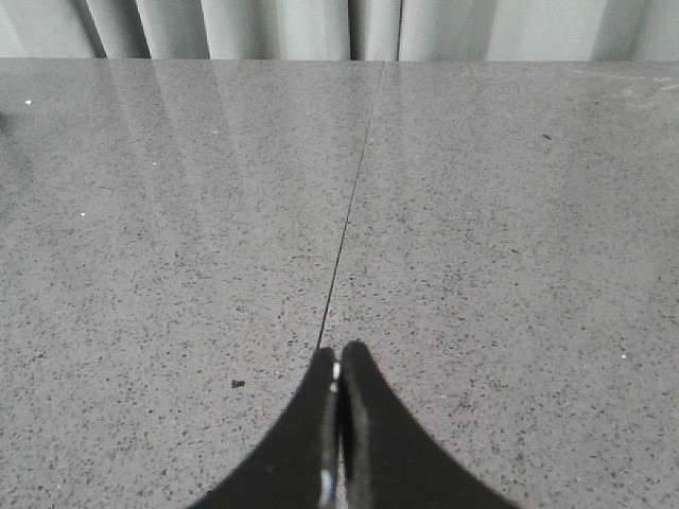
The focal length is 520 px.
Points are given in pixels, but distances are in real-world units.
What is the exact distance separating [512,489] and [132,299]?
0.837ft

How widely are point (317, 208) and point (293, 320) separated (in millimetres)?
122

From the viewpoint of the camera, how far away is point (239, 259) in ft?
1.24

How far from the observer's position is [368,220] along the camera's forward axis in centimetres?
40.7

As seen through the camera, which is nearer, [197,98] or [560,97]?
[560,97]

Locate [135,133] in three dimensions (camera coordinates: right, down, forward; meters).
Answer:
(-0.207, -0.113, 0.542)

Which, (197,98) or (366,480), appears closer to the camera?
(366,480)

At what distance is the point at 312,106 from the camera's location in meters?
0.57

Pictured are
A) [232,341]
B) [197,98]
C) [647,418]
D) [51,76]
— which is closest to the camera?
[647,418]

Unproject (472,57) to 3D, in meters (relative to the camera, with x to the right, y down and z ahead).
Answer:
(0.172, -0.232, 0.661)

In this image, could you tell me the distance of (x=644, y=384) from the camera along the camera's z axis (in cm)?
28.1

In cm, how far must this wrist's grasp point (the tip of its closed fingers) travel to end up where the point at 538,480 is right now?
17.6

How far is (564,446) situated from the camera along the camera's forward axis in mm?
257

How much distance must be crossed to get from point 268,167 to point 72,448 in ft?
0.92

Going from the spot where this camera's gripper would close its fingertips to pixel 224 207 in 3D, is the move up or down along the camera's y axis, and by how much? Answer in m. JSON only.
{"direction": "up", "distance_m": 0.061}

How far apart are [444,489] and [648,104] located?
582 millimetres

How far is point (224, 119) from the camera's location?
55.8 cm

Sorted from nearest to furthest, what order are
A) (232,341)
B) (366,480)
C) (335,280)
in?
(366,480) → (232,341) → (335,280)

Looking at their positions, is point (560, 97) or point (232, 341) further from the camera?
point (560, 97)

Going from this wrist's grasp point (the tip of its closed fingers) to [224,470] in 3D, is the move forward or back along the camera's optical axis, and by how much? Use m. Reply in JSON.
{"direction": "forward", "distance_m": 0.140}

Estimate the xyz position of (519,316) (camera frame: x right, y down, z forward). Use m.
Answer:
(0.112, 0.046, 0.322)

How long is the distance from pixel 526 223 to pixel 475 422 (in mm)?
179

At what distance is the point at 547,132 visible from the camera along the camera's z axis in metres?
0.50

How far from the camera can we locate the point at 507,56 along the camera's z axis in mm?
653

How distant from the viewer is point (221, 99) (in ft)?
1.96

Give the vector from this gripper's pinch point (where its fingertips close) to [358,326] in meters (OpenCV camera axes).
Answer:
(0.011, 0.020, 0.207)

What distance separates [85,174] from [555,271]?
40.7 centimetres
